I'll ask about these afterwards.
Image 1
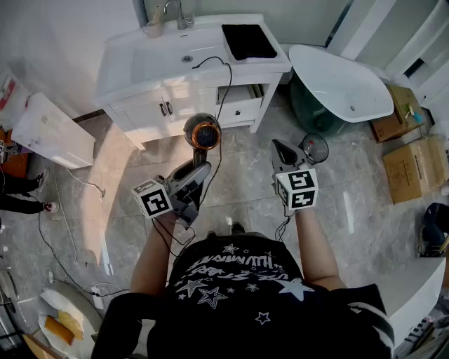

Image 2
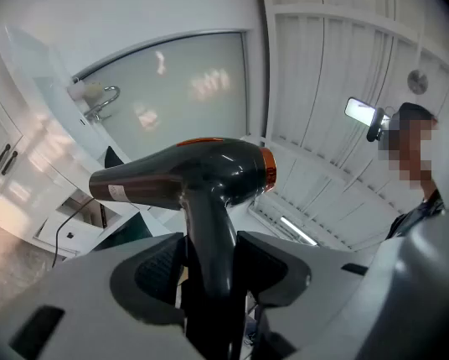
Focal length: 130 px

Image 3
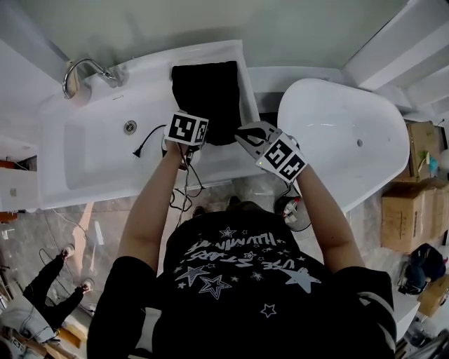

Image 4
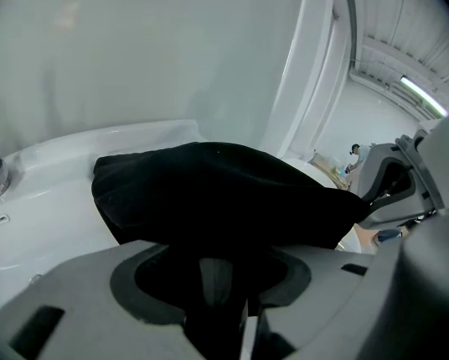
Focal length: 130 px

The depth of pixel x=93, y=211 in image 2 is fifty-three centimetres.
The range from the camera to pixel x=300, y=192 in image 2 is two hundred fifty-two centimetres.
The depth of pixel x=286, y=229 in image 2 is three hundred fifty-six centimetres.
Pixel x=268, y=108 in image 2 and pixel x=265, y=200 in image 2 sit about two hundred forty-eight centimetres from each other.
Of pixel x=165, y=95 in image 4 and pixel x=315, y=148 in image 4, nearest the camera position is pixel x=165, y=95 in image 4.
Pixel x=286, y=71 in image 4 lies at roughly sixty-five centimetres from the camera.
